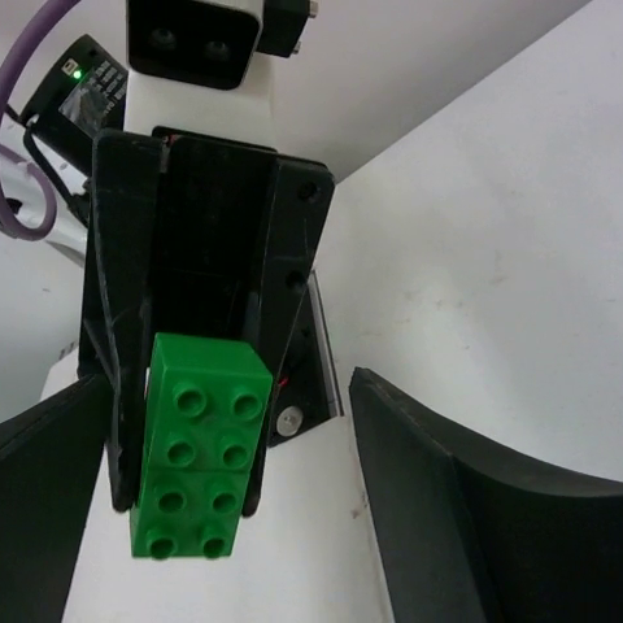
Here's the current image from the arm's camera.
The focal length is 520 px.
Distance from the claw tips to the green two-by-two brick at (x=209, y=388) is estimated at 0.9 cm.
